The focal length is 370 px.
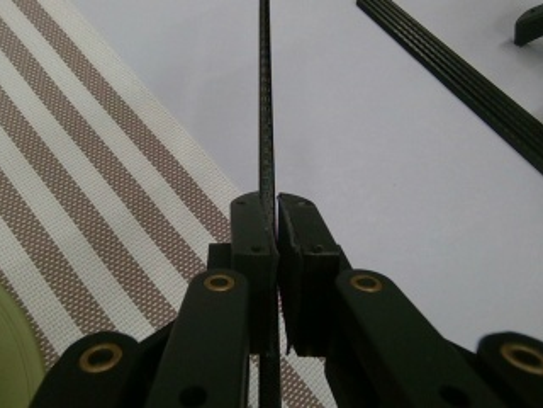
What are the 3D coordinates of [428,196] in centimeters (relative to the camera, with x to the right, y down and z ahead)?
(8.6, -0.4, 21.2)

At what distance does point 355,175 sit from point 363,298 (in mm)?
144

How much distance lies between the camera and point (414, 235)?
0.20 metres

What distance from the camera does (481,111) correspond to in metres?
0.25

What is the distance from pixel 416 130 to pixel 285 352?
0.15m

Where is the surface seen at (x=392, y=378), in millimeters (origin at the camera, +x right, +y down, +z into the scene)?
(16, 24, 51)

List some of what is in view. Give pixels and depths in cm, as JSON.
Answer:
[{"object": "rod", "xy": [265, 102], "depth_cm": 12.0}]

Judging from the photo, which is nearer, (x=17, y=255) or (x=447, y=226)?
(x=17, y=255)

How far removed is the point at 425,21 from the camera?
0.28 meters

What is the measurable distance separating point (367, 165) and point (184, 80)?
113 millimetres

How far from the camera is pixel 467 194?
21.9 centimetres

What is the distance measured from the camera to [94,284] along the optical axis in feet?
0.49

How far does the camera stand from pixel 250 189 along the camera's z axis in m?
0.19

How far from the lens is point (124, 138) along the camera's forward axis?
0.593ft

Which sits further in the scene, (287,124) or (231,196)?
(287,124)

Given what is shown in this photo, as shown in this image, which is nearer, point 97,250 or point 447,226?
point 97,250

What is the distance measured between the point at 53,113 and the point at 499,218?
0.25m

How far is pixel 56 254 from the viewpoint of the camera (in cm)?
15.1
